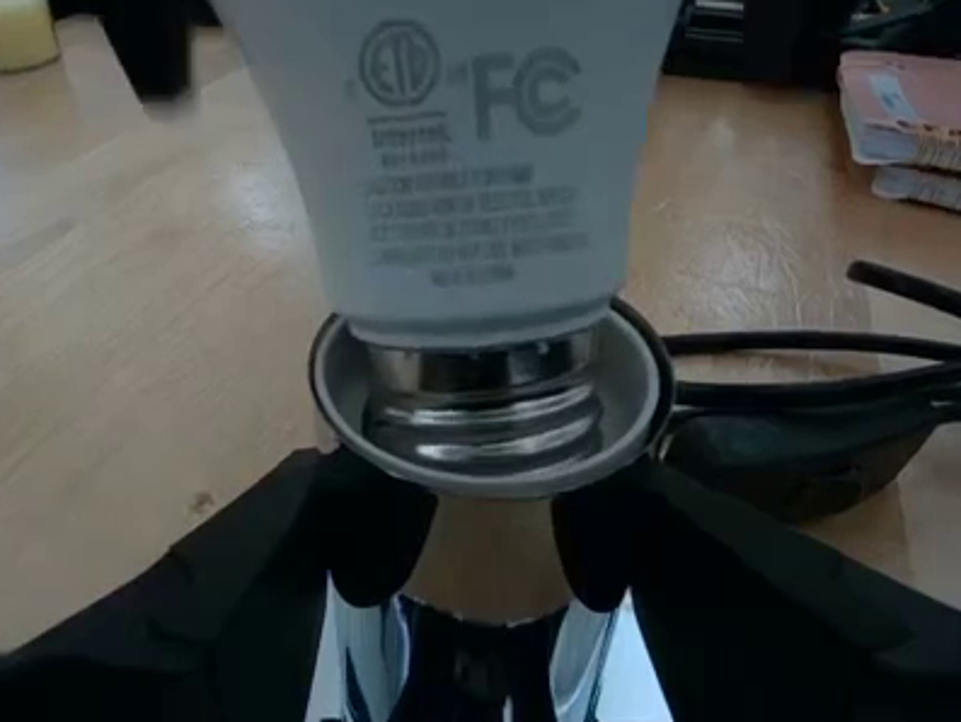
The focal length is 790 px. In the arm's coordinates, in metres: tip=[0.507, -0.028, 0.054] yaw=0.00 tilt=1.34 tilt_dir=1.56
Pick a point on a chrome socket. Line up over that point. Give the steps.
Chrome socket: pixel (453, 686)
Where the gripper would land: (444, 709)
Error right in the image ≈ -0.003 m
Error up in the image ≈ -0.022 m (measured in the arm's xy plane; from this camera angle, the point appears above the landing spot)
Image right, in the arm's axes = (cos(yaw), sin(yaw)) = (cos(0.00), sin(0.00)) = (1.000, 0.000)
Image up, in the arm's axes = (-sin(yaw), cos(yaw)) = (0.000, 1.000)
Move = error right · image right + error up · image up = -0.003 · (1.000, 0.000) + (-0.022) · (0.000, 1.000) = (-0.003, -0.022) m
New position = tip + move = (0.507, -0.028) + (-0.003, -0.022) = (0.504, -0.050) m
Distance to move = √((-0.003)² + (-0.022)²) = 0.022 m
Lined up already (within 0.02 m)? 0.022 ≥ 0.02, so no
